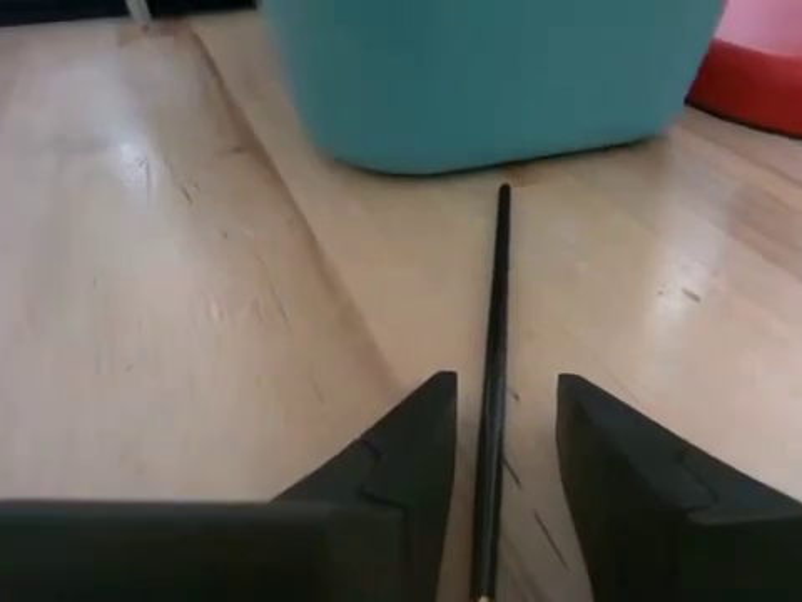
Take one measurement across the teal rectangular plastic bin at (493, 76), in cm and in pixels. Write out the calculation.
Actual size ≈ 15.3 cm
Edges: (291, 87), (689, 87)
Size in the image = 689 − 291 = 398 px
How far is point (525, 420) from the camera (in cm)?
12.3
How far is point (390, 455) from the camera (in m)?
0.07
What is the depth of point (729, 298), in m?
0.16
